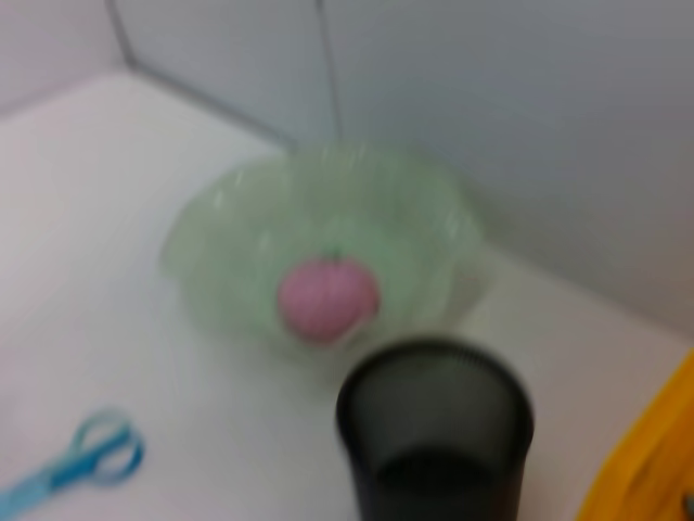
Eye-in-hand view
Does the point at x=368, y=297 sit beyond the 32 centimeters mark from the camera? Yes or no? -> Yes.
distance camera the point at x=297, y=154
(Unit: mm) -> The camera is 526 millimeters from the point at x=297, y=154.
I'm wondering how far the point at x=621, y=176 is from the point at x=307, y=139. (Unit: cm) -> Roughly 31.0 centimeters.
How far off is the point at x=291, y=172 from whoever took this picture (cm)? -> 52.5 centimeters or so.
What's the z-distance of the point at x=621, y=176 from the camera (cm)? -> Maybe 38.6 centimeters.
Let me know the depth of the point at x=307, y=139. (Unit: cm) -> That's 61.5 centimeters.
